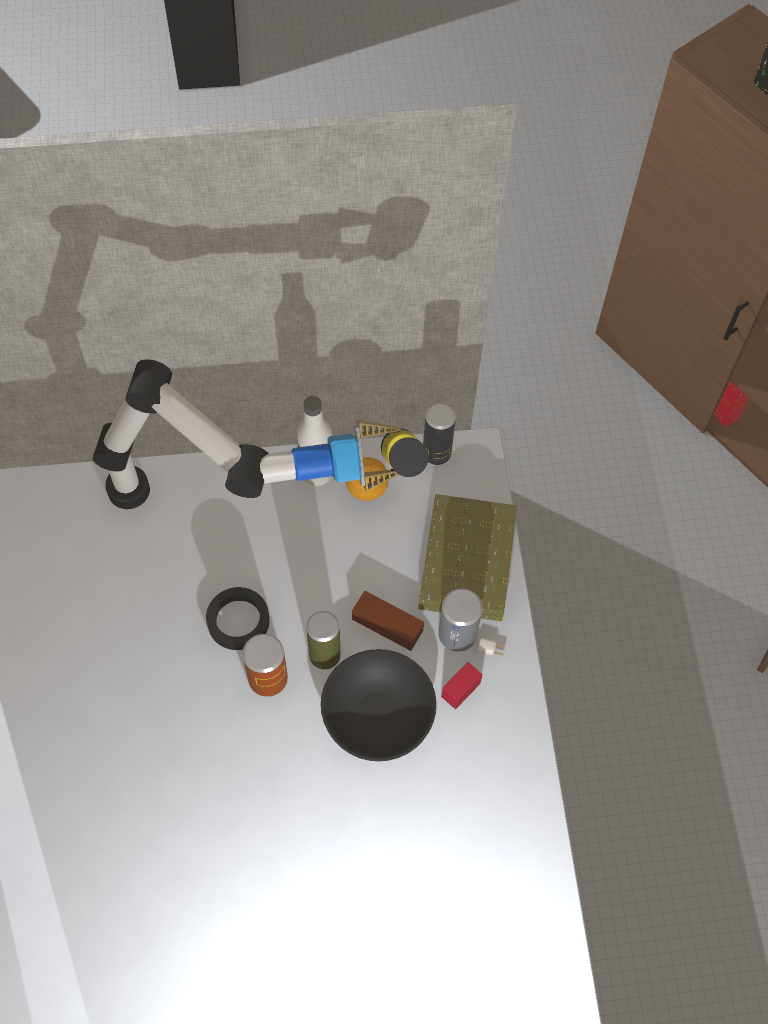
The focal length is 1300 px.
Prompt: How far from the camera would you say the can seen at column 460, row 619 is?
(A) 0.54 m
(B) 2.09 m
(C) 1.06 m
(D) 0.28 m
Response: (B) 2.09 m

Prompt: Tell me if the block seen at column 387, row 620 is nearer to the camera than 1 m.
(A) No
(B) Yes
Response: (A) No

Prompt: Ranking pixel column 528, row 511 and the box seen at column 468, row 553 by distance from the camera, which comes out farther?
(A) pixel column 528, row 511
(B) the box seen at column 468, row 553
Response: (A) pixel column 528, row 511

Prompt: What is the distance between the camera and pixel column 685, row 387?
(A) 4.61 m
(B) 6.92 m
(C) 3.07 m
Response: (C) 3.07 m

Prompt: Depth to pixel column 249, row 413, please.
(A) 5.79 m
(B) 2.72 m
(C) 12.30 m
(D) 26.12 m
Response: (B) 2.72 m

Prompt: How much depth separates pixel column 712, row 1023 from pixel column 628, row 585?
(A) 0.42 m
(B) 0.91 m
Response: (A) 0.42 m

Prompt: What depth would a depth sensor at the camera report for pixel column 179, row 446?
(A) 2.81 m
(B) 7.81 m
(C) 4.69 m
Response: (A) 2.81 m

